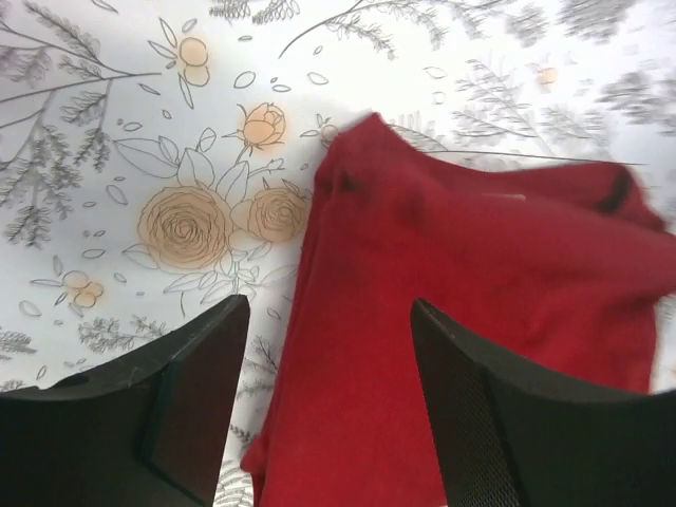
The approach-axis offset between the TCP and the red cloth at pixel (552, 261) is 6 cm.
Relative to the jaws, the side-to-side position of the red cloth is 12 cm right.
